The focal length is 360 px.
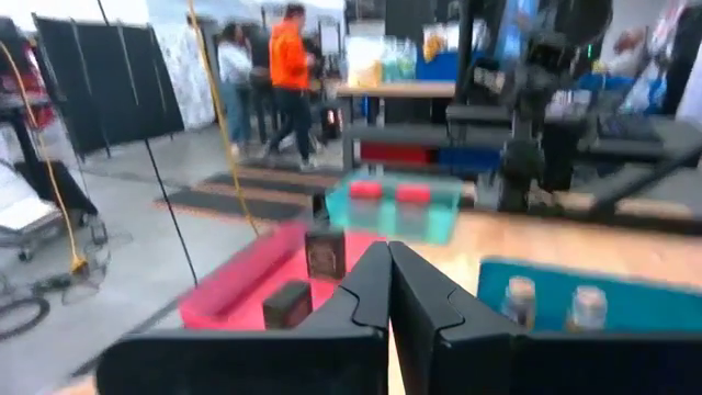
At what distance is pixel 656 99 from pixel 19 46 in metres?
4.405

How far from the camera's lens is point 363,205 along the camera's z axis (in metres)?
0.699

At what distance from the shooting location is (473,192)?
87.3 cm

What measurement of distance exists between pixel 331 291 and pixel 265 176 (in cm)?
354.0

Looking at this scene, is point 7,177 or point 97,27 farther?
point 97,27

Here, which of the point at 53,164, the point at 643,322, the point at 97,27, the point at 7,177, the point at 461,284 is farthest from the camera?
the point at 97,27

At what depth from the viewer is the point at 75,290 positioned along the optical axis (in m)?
2.060

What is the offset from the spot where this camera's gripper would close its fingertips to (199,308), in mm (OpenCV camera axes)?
(-201, 114, 326)

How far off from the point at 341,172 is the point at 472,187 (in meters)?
3.052

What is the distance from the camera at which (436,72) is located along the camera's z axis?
7.770 feet

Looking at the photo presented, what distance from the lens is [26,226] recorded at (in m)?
2.476

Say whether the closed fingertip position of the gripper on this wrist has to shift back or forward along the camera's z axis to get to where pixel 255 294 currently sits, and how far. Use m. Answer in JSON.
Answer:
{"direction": "forward", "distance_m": 0.420}

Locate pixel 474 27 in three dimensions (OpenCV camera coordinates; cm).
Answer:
(46.3, -66.6, 136.0)

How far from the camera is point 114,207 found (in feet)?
10.613

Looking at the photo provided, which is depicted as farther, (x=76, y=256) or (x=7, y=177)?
(x=7, y=177)

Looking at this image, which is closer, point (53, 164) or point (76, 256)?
point (76, 256)

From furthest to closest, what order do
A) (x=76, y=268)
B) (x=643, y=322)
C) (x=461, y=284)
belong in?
1. (x=76, y=268)
2. (x=461, y=284)
3. (x=643, y=322)

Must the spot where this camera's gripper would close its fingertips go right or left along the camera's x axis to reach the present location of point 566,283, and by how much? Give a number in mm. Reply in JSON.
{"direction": "right", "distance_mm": 267}

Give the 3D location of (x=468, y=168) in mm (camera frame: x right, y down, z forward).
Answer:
(798, -227, 2470)

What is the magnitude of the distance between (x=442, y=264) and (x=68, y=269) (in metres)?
2.593

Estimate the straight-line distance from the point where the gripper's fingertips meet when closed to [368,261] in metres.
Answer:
0.022

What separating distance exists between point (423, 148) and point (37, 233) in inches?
112.37

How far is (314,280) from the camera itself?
1.857 feet

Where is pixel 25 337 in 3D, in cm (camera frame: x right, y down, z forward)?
(-158.4, 65.8, 170.1)

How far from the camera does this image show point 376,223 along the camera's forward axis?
2.298 ft

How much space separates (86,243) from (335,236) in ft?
9.284

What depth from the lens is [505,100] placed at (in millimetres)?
552
